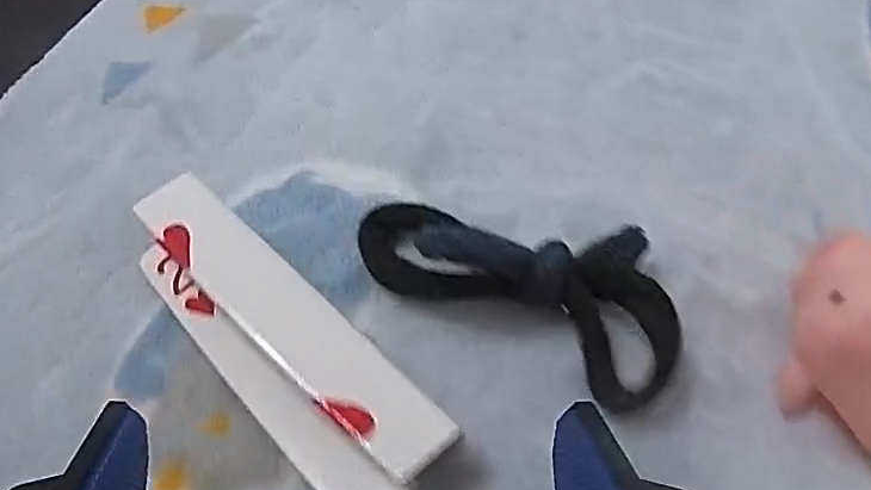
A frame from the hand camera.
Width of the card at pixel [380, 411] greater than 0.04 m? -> No
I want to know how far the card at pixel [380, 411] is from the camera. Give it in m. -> 0.127 m
